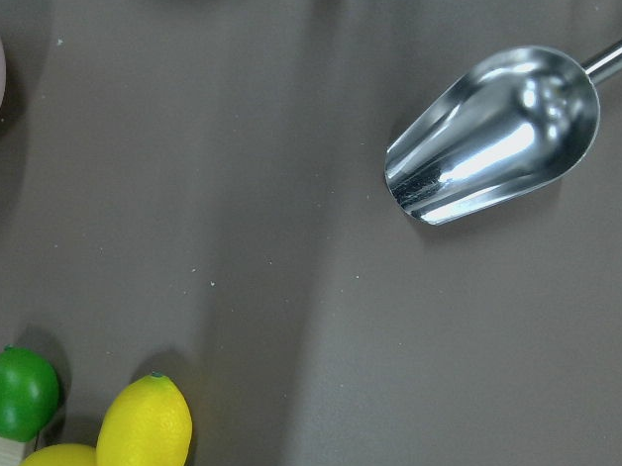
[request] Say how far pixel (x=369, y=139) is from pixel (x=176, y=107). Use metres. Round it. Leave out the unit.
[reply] 0.16
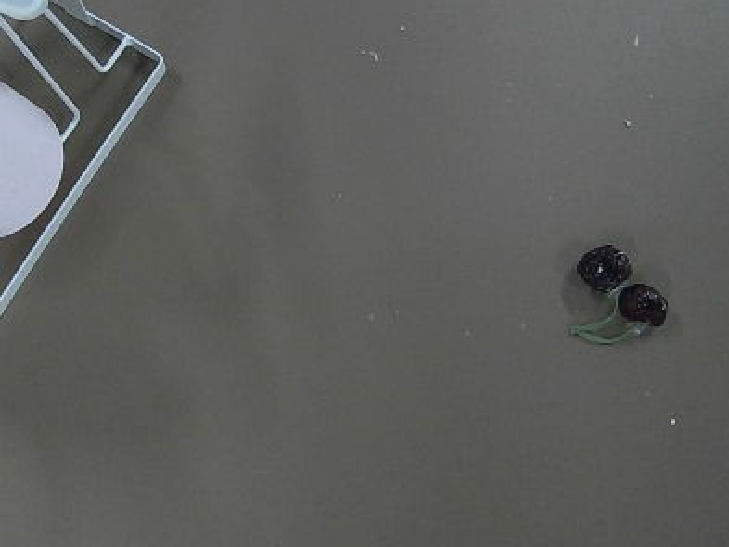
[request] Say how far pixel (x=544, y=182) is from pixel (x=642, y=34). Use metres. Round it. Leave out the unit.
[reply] 0.12
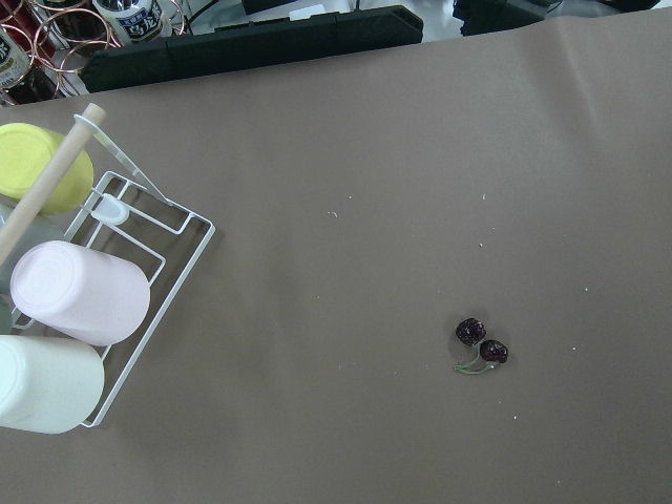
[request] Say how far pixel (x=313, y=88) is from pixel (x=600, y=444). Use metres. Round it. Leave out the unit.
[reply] 0.48
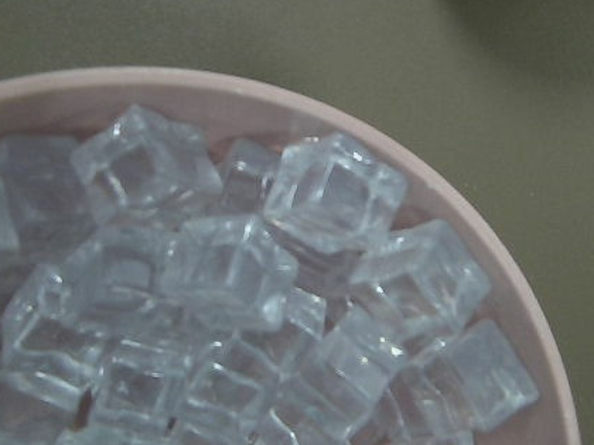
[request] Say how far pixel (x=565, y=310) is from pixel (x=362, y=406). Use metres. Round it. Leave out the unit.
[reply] 0.14
